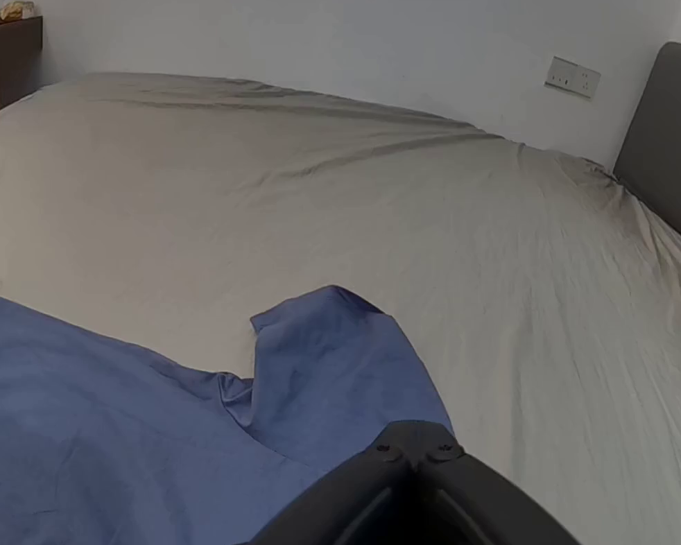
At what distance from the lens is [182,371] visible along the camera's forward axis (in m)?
0.346

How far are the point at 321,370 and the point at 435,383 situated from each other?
11.2cm

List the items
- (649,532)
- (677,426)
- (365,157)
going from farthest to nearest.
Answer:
1. (365,157)
2. (677,426)
3. (649,532)

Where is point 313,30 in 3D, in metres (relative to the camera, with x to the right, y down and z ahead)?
(-0.111, -0.729, 1.056)

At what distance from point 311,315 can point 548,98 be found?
1105mm

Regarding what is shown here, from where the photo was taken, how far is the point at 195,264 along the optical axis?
46.6 centimetres

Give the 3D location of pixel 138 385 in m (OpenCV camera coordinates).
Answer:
(-0.188, 0.101, 0.327)

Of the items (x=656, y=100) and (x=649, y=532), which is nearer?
(x=649, y=532)

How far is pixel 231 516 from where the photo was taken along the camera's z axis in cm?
25.0

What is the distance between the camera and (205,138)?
0.777 metres

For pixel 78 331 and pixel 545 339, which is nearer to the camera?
pixel 78 331

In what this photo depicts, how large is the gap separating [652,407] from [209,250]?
58.1cm

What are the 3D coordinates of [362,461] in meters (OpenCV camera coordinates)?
(0.004, 0.046, 0.089)

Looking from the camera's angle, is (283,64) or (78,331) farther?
(283,64)

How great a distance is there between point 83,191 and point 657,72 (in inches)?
59.11

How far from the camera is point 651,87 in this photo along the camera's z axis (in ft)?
2.848

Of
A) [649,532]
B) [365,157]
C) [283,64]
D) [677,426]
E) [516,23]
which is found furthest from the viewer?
[283,64]

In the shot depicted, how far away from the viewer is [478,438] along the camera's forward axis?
320mm

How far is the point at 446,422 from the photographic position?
0.330 metres

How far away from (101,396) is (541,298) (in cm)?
53.1

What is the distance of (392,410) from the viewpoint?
0.337 m

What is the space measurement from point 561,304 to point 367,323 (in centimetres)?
29.0

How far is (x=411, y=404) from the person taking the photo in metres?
0.341
